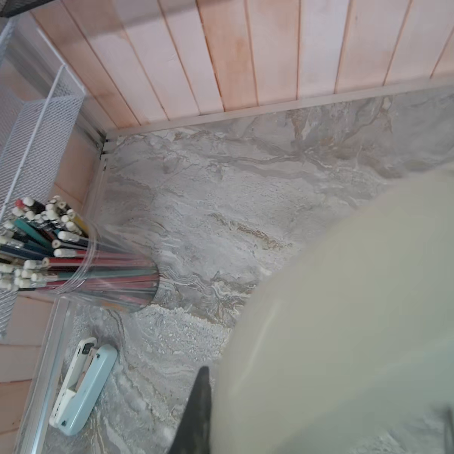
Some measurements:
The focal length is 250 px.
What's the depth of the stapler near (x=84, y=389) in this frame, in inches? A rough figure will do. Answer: Around 13 in
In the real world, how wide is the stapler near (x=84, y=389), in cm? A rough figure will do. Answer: Around 5 cm
